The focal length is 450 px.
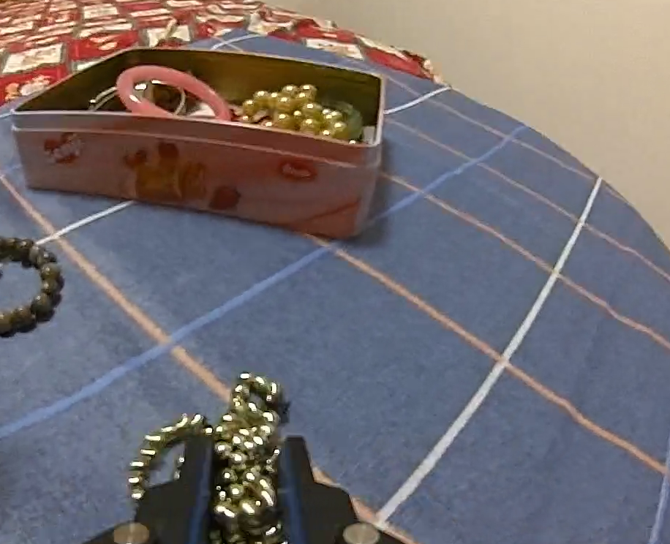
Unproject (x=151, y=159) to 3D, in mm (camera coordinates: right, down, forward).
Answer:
(-85, -57, 199)

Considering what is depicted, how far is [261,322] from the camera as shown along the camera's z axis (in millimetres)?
165

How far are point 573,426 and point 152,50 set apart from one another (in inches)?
14.28

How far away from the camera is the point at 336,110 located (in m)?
0.320

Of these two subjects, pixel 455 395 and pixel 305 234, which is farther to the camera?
pixel 305 234

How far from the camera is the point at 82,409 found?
0.390 feet

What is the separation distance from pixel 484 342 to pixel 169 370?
0.126m

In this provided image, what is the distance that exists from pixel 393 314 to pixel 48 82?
437 millimetres

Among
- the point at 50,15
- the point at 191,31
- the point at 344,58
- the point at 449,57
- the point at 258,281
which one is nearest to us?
the point at 258,281

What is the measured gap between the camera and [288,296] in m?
0.179

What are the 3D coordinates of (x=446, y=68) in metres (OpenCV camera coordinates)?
(0.464, -0.797, 1.594)

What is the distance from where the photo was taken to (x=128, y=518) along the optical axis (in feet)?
0.316

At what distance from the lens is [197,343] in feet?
0.496

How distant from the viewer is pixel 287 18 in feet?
2.333

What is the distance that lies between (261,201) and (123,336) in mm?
93

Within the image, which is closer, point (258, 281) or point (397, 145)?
point (258, 281)

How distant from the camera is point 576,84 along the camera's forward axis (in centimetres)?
116.4

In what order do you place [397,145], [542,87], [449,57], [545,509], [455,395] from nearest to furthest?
[545,509], [455,395], [397,145], [542,87], [449,57]

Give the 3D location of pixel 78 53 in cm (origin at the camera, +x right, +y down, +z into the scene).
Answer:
(-29.1, -28.4, 43.7)

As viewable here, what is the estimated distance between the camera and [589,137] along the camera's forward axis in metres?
1.187

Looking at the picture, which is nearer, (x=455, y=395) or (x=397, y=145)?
(x=455, y=395)

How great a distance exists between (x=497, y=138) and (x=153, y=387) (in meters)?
0.364

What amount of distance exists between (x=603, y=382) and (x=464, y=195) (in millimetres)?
147
